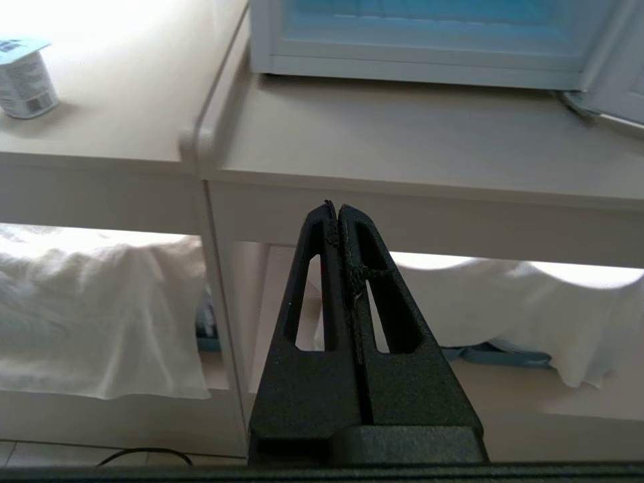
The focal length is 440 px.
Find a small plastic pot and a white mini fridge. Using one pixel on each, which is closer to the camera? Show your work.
Small plastic pot: at (18, 80), depth ≈ 39.8 cm
White mini fridge: at (420, 61), depth ≈ 46.5 cm
Compare the depths: 39.8 < 46.5
Answer: small plastic pot
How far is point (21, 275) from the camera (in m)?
0.72
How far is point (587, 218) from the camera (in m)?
0.40
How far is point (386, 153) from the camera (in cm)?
41.0
